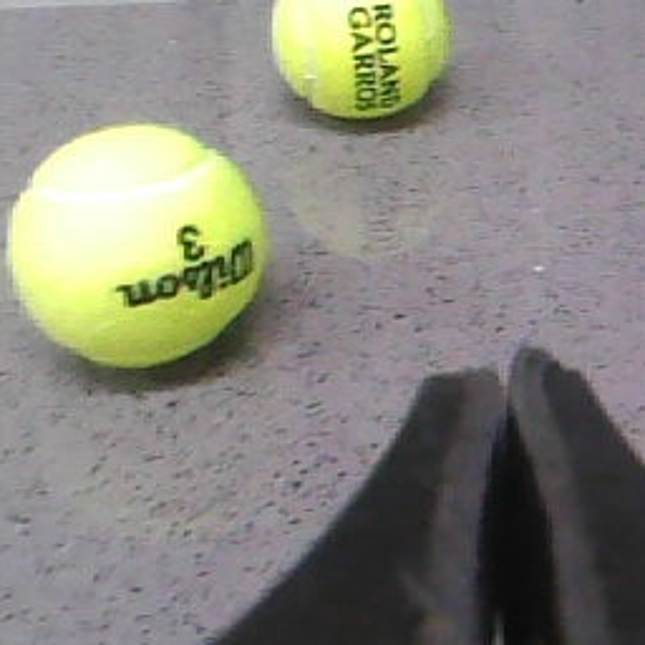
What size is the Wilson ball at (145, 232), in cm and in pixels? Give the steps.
Actual size ≈ 6.6 cm
Opposite edges: (45, 333), (224, 155)
Apparent size = sqrt((224 - 45)^2 + (333 - 155)^2) = 252 px
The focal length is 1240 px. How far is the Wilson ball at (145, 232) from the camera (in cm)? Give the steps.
Depth = focal length * actual size / apparent size = 1240 * 6.6 / 252 = 32.5 cm
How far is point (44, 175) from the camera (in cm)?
32.9
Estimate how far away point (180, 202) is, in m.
0.323
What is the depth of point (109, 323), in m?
0.322
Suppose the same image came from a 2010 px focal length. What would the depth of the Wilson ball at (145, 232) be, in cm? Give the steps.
Depth = focal length * actual size / apparent size = 2010 * 6.6 / 252 = 52.6 cm
